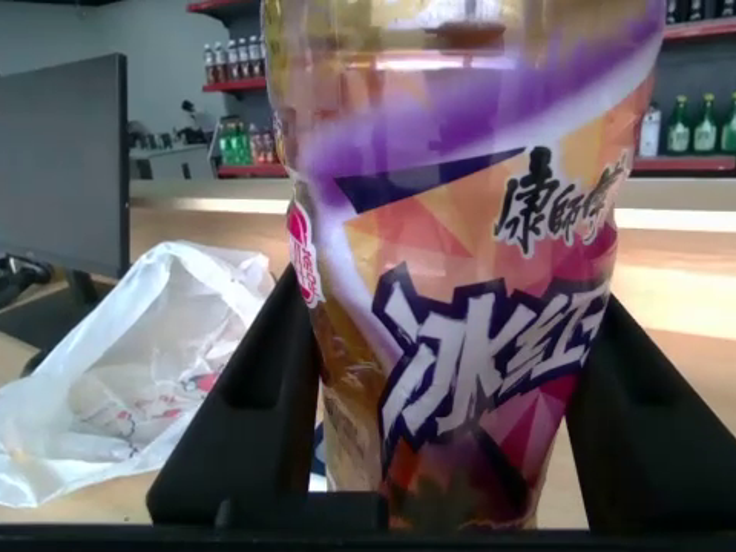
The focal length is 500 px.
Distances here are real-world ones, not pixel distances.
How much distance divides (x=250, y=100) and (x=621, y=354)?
2655mm

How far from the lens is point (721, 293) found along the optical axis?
1.549 feet

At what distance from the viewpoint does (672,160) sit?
64.34 inches

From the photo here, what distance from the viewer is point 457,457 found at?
8.6cm

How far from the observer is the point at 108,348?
0.590m

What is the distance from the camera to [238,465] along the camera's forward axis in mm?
70

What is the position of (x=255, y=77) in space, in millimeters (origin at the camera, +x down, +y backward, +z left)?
(-838, -2141, 472)

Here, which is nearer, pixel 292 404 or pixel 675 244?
pixel 292 404

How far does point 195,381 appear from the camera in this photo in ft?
1.849

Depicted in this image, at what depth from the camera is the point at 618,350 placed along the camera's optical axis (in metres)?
0.089

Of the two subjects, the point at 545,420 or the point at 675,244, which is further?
the point at 675,244

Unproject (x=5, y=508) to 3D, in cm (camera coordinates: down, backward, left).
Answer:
(18.6, -41.6, 29.0)

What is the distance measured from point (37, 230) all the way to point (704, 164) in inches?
71.73

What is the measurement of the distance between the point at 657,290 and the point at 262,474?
0.540 meters

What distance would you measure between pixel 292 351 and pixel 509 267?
43 millimetres

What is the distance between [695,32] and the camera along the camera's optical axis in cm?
150.7

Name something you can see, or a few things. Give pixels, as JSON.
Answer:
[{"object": "bottle", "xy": [460, 278]}]

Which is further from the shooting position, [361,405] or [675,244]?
[675,244]
